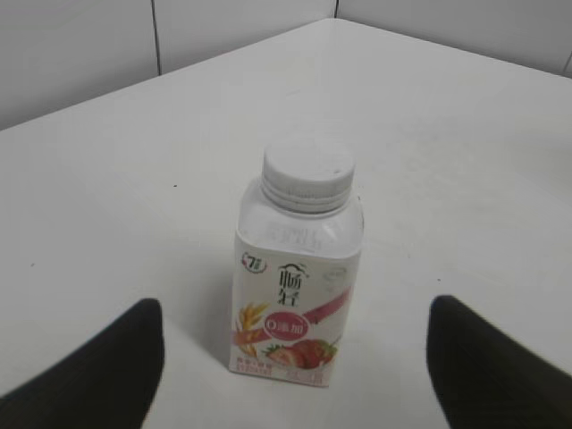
[request] Now find how far the surface at x=386, y=121 is from the surface at x=162, y=389.
[reply] Roughly 357mm in a straight line.
[request] Depth of the surface at x=374, y=286 from the viewer?
[reply] About 288mm.
[request] Which one's nearer, the surface at x=500, y=29 or the surface at x=192, y=206?
[reply] The closer one is the surface at x=192, y=206.
[request] Tell me the distance from the camera to the surface at x=408, y=281.
[reply] Roughly 293mm.
[request] Tell me the distance from the camera to the surface at x=162, y=389.
[reply] Around 222mm.
[request] Where along the depth axis is the surface at x=567, y=131, counting from the camera?
[reply] Around 484mm.
[request] Say how far the surface at x=408, y=281 is from the surface at x=192, y=206.
[reply] Roughly 168mm in a straight line.
[request] Need depth of the surface at x=386, y=121 from the camera.
[reply] 479mm.
